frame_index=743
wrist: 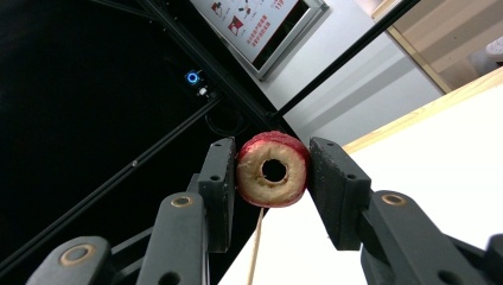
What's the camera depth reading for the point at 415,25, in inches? ~43.8 inches
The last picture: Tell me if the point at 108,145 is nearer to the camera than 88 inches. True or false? true
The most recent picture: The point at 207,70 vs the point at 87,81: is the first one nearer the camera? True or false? false
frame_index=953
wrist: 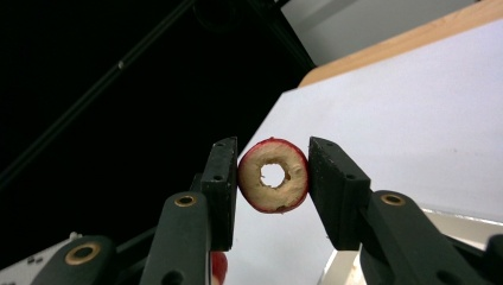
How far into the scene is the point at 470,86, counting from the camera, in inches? ~9.4 inches
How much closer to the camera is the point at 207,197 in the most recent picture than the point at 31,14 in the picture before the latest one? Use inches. 42.4 inches
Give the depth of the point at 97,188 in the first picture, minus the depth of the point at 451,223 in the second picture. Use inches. 34.8 inches
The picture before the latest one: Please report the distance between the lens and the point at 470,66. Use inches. ~43.3 inches
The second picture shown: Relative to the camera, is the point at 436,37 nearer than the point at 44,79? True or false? true
